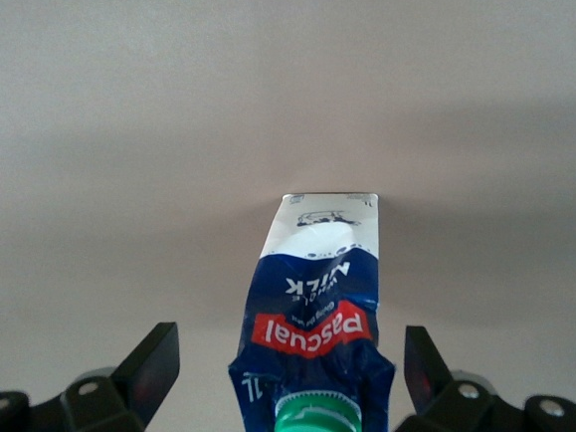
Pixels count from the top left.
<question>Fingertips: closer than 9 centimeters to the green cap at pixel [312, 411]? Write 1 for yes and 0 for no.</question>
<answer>1</answer>
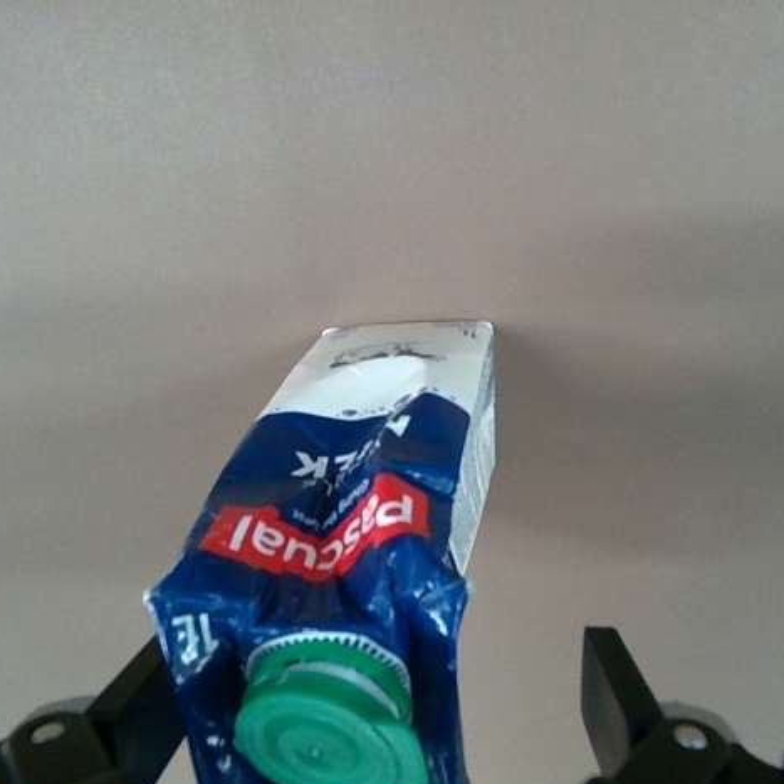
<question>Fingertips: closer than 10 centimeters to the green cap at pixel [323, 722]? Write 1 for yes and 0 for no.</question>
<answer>1</answer>
